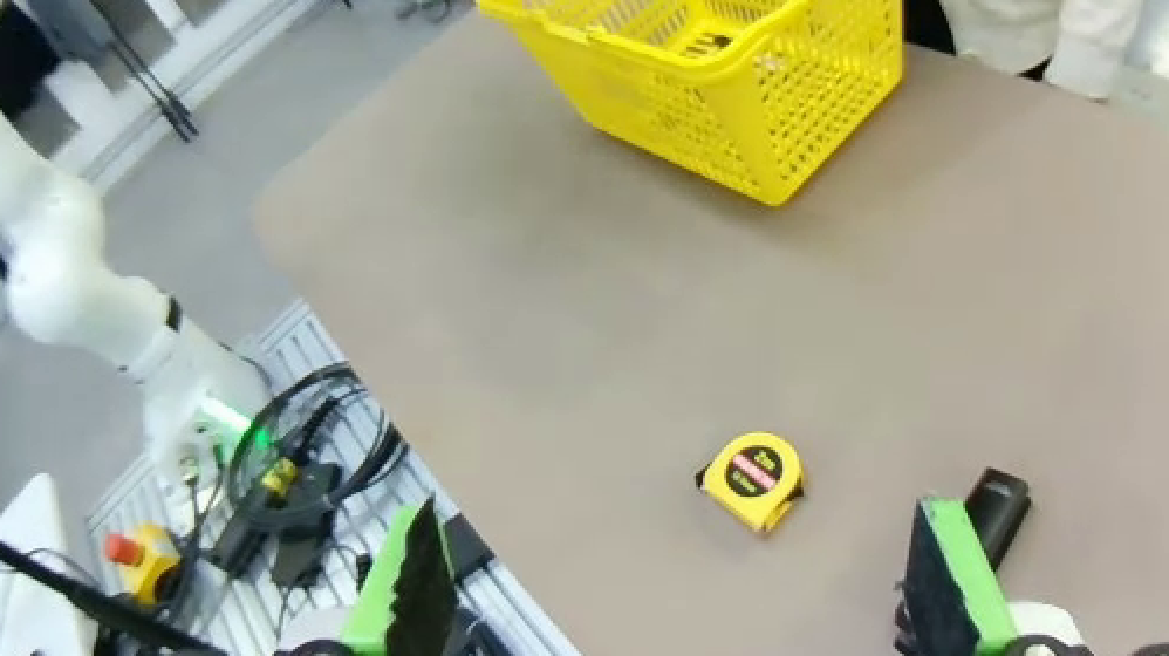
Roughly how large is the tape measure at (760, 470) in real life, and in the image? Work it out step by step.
True size ≈ 5.7 cm
Opposite edges: (730, 509), (784, 441)
Size in pixels = √((784 - 730)² + (509 - 441)²) = 87 px
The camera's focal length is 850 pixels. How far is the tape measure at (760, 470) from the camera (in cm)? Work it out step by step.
Distance = focal length · true size / size in pixels = 850 · 5.7 / 87 = 55.7 cm
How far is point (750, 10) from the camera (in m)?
0.867
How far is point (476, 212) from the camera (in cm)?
87.2
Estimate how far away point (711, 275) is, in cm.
69.4
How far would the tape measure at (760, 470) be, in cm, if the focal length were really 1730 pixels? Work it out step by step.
Distance = focal length · true size / size in pixels = 1730 · 5.7 / 87 = 113.3 cm
